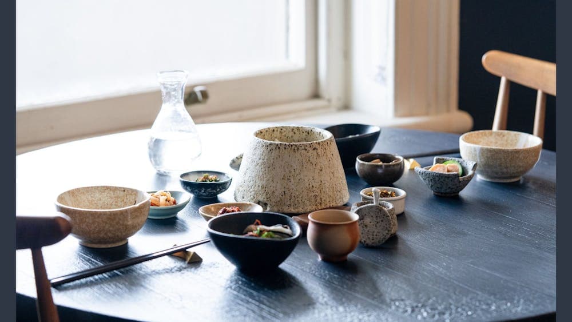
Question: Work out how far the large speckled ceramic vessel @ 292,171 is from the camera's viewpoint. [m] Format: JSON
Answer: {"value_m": 1.77}

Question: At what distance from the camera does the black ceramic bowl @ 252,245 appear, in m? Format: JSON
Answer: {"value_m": 1.54}

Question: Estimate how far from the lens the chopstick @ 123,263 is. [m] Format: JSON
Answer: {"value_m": 1.60}

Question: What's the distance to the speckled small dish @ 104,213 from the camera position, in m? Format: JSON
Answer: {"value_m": 1.64}

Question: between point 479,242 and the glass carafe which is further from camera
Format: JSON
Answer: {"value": "glass carafe"}

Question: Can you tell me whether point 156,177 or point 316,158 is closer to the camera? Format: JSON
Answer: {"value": "point 316,158"}

